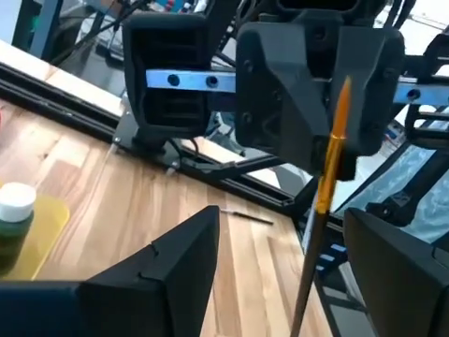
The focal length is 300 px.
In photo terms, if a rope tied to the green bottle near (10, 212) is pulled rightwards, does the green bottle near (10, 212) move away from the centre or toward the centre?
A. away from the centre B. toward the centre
B
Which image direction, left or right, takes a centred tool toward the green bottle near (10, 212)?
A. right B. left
B
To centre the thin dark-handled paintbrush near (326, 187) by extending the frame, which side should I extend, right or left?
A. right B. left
A
